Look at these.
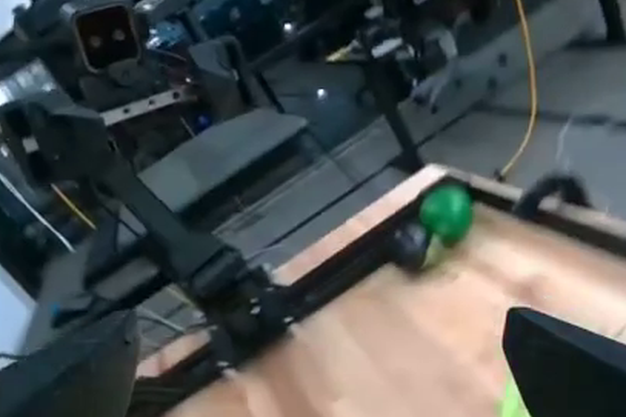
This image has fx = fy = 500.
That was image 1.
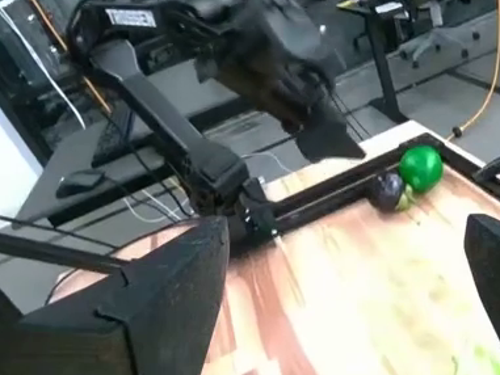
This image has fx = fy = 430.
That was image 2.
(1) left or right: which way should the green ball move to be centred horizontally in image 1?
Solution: left
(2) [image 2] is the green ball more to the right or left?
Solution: right
